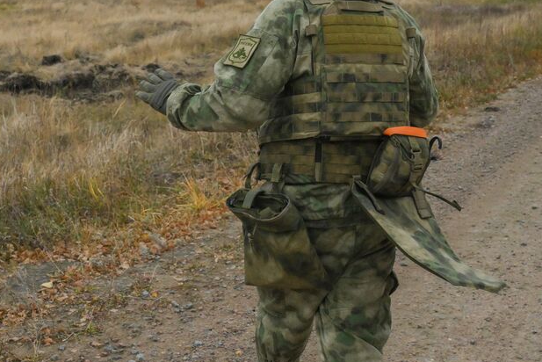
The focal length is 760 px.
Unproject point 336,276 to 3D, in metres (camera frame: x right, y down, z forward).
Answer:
(0.21, 0.32, 2.64)

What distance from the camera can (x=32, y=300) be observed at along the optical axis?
14.3ft

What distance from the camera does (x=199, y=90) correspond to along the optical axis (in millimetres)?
2562

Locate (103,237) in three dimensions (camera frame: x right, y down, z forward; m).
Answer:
(-1.20, 0.41, 5.35)

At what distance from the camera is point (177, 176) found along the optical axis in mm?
6978

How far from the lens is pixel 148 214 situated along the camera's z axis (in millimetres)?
5777

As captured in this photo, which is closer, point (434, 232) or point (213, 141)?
point (434, 232)

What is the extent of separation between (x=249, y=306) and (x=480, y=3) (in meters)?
32.5

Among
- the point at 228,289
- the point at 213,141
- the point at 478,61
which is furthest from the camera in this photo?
the point at 478,61

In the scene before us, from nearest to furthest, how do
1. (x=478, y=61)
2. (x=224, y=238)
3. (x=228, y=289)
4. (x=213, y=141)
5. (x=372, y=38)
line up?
(x=372, y=38) → (x=228, y=289) → (x=224, y=238) → (x=213, y=141) → (x=478, y=61)

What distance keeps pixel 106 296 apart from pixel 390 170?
8.13 feet

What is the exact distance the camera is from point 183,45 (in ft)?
60.0

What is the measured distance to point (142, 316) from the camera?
4271 millimetres

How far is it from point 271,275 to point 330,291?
229 millimetres

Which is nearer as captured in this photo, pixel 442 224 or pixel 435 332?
pixel 435 332

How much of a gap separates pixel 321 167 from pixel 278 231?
0.26 metres

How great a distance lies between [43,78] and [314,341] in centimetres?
1014

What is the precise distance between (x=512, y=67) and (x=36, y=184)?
9.30 meters

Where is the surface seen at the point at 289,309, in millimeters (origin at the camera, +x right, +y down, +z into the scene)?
(58, 449, 2713)

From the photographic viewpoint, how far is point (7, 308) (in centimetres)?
424

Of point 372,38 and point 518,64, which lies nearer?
point 372,38

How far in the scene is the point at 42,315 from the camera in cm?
421

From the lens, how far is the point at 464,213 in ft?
20.3
